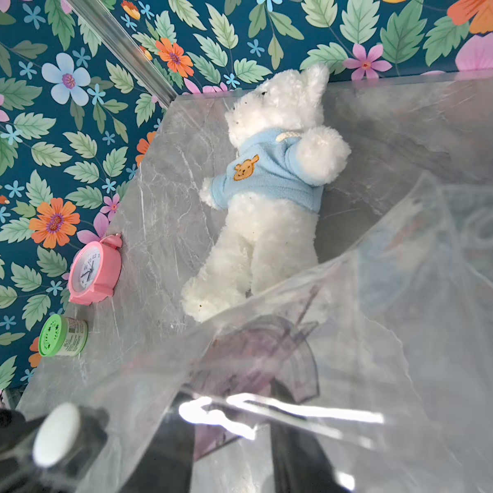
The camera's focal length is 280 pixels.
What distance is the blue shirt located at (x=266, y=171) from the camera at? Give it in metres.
The depth is 0.297 meters.
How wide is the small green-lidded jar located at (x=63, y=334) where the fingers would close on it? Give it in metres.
Best guess: 0.084 meters.
